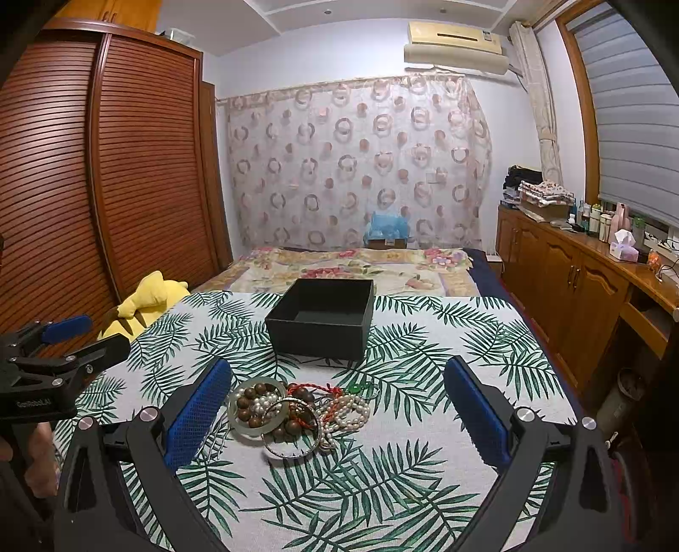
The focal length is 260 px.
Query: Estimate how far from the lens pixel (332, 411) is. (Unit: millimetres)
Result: 249 mm from the camera.
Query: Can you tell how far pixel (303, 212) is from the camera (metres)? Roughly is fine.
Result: I'd estimate 2.23 m.
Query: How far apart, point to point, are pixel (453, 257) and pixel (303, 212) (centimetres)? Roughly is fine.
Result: ~137 cm
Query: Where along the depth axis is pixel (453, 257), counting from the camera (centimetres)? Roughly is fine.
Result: Roughly 138 cm from the viewpoint.
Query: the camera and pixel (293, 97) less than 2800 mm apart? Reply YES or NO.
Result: YES
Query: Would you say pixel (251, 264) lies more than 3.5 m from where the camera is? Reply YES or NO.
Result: NO
